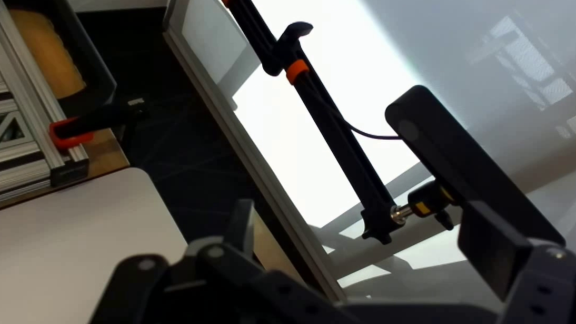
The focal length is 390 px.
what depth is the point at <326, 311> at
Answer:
The distance between the camera and the point at <326, 311> comes out to 8.4cm.
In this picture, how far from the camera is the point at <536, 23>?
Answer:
The distance between the camera and the point at <536, 23> comes out to 76.4cm.
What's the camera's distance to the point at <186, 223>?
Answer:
Measured from the camera, the point at <186, 223> is 129.4cm away.
